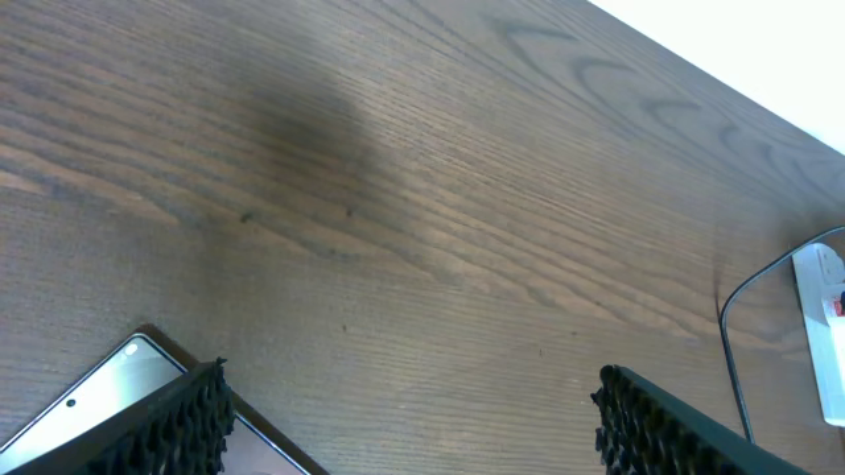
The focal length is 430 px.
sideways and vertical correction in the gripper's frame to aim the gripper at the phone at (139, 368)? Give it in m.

0.136 to the left and 0.073 down

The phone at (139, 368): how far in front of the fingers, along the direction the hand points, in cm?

8.4

